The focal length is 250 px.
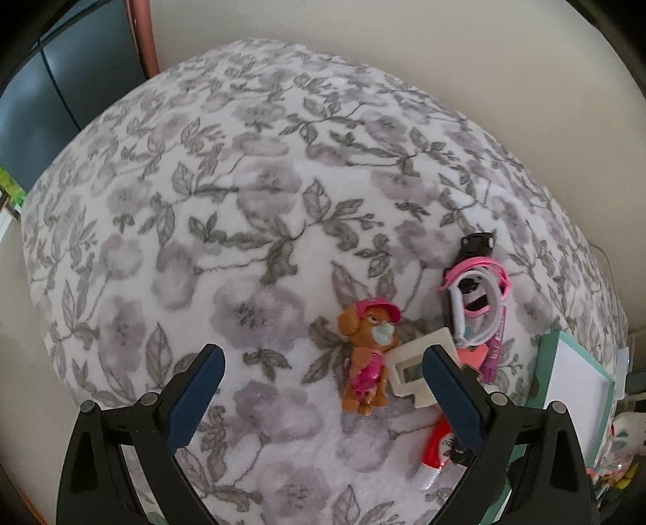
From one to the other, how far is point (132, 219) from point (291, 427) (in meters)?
0.248

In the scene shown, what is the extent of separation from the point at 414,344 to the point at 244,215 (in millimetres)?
176

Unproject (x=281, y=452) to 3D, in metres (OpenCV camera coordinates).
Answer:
(-0.030, 0.130, 0.150)

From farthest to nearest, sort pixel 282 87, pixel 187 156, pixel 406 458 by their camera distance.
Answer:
pixel 282 87 → pixel 187 156 → pixel 406 458

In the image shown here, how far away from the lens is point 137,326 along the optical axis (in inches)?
6.57

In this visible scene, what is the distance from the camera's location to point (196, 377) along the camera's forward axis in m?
0.079

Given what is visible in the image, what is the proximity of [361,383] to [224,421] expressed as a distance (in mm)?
106

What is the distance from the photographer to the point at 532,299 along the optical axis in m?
0.206

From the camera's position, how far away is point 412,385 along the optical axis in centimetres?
14.9

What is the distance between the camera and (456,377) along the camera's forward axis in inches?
3.07

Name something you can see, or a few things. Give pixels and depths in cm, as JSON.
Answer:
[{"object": "floral bed", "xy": [250, 194], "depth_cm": 21.8}, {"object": "black clip", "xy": [475, 245], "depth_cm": 20.5}]

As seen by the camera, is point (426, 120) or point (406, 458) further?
point (426, 120)

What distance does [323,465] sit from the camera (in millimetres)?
149

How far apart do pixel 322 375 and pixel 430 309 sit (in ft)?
0.351

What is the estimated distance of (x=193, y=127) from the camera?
0.251m

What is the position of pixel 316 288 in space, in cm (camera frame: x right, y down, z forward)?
(-0.4, 0.8, 19.6)

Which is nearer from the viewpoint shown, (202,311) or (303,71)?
(202,311)

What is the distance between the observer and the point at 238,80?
0.300 m
